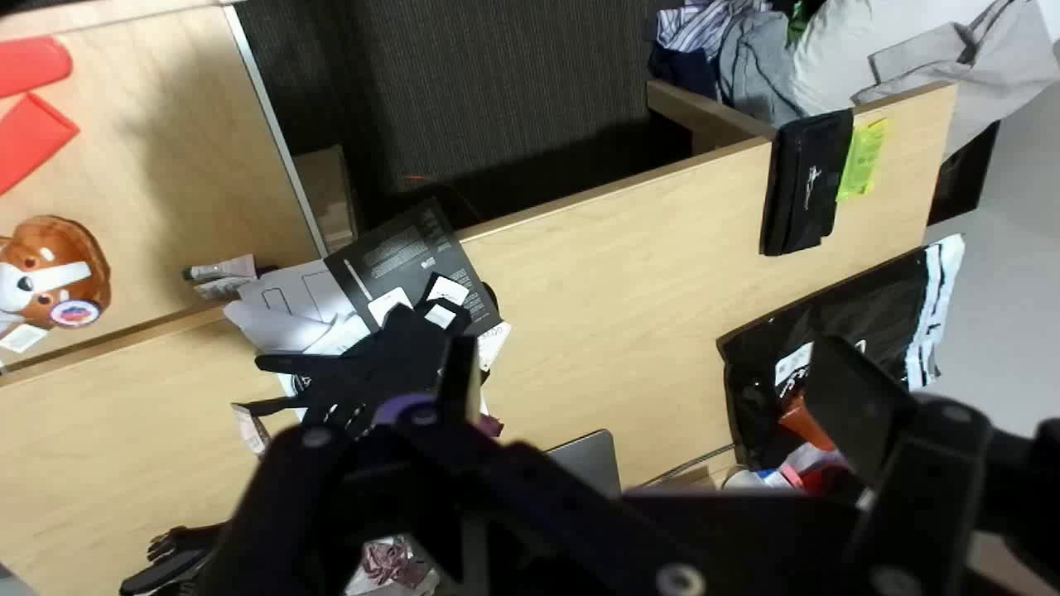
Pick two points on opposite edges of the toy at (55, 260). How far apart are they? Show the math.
Actual span: about 10.3 cm
Edges: (55, 215), (55, 327)
Apparent span = 327 - 215 = 112 px
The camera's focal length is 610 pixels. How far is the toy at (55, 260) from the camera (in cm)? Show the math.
Distance = focal length * actual span / apparent span = 610 * 10.3 / 112 = 56.1 cm
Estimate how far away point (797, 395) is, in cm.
93.1
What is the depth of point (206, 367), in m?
0.64
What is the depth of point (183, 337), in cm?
61.2
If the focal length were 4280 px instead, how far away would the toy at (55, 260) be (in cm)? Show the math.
Distance = focal length * actual span / apparent span = 4280 * 10.3 / 112 = 393.6 cm
